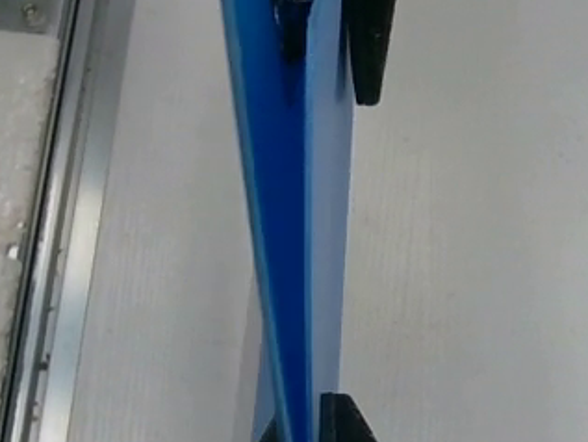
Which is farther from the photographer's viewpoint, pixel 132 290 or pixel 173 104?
pixel 173 104

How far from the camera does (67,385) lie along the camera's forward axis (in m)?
0.418

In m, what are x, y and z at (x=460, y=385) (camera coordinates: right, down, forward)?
(0.100, 0.099, 0.428)

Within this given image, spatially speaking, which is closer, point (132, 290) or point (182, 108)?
point (132, 290)

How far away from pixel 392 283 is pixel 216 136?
144mm

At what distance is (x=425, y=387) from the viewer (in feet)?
1.399

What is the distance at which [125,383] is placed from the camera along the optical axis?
0.420 m

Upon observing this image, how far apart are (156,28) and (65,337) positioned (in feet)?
0.682

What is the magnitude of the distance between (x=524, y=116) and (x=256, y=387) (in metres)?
0.249

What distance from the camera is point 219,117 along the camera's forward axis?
0.475m

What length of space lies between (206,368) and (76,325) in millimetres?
80

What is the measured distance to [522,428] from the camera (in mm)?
421

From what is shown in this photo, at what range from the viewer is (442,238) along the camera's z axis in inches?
17.97

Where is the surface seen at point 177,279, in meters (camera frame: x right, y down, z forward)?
(-0.070, 0.036, 0.440)

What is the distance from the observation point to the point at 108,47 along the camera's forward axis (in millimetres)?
487

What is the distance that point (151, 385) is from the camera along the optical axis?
420mm

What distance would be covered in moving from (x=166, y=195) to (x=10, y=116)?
108 millimetres

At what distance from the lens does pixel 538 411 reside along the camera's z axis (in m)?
0.425

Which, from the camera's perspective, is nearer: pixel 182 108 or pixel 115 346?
pixel 115 346

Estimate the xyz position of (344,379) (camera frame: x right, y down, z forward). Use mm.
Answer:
(30, 94, 425)

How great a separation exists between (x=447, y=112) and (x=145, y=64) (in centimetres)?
19.8
